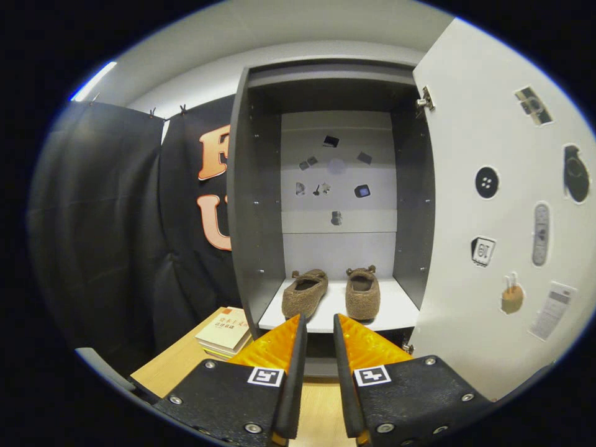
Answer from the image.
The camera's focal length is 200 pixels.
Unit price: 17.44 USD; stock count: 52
Answer this for the image: the spot at (x=405, y=232) closer to the camera than the cabinet at (x=251, y=205)? (Y/N)
Answer: N
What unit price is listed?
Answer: 17.44 USD
which one is more distant the spot at (x=262, y=155) or the spot at (x=309, y=136)
Answer: the spot at (x=309, y=136)
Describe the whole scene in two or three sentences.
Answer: A wide fisheye view shows a grey cabinet with its white door swung open to the right, holding a pair of brown shoes on a white shelf. Pictures of various objects are stuck on the door and the back panel, and black curtains with large orange letters hang to the left. Two dark gripper fingers with orange parts and square black-and-white markers reach in from the bottom.
Please give distance of the cabinet at (x=251, y=205) from the spot at (x=262, y=155). I need it in inches. Roughly is fine.
Answer: 6 inches
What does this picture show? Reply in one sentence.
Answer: A gripper with orange-lined jaws faces an open cabinet that has a pair of brown slippers inside.
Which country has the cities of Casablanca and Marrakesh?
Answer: Casablanca and Marrakesh are both in Morocco.
camera to the spot at (x=454, y=185) longer than camera to the spot at (x=421, y=226)? (Y/N)
Answer: N
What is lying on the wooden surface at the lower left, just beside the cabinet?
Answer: It is a small stack of books or booklets with pale covers.
